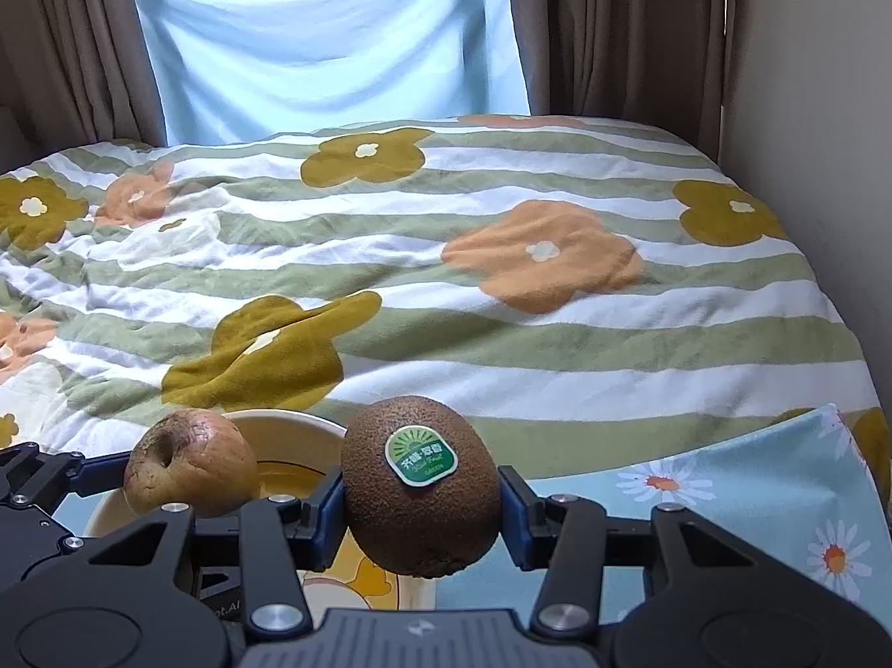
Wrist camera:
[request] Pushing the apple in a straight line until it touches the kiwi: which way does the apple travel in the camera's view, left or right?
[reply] right
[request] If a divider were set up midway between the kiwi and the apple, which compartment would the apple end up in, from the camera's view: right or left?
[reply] left
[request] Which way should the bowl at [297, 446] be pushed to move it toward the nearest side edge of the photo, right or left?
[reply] left
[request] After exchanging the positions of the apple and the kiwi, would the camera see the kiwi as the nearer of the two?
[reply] no
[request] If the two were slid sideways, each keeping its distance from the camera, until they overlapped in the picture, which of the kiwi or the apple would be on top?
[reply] the kiwi
